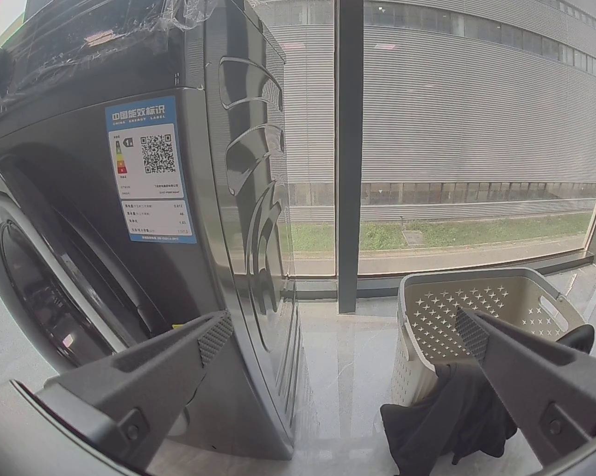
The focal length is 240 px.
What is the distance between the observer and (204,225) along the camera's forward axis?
0.18 metres

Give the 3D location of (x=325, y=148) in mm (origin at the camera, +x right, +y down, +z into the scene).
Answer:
(86, -289, 736)

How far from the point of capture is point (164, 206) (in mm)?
172

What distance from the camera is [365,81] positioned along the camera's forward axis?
0.63 m

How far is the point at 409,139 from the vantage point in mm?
702

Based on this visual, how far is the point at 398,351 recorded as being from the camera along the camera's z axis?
48.9cm

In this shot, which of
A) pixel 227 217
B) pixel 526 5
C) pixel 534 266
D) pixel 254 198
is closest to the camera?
pixel 227 217

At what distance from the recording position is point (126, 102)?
0.14 meters

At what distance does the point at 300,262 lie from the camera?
3.187 ft

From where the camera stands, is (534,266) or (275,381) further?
(534,266)

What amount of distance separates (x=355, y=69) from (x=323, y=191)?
1.345 feet

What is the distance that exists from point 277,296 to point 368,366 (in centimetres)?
45.4

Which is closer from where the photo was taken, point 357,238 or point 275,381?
point 275,381

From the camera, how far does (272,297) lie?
1.276ft

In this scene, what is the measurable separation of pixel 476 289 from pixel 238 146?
0.59 metres

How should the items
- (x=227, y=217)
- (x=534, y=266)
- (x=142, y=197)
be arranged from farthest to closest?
(x=534, y=266), (x=227, y=217), (x=142, y=197)

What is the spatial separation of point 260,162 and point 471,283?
0.54 meters

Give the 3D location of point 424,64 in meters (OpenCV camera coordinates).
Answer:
(0.398, -0.553, 0.573)

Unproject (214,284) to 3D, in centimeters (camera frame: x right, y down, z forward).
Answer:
(-7.1, 4.0, 20.5)

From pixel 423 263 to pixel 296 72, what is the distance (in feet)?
2.90

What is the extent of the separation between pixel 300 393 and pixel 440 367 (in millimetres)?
457

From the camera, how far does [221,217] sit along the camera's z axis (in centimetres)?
20.4

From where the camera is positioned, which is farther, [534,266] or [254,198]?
[534,266]
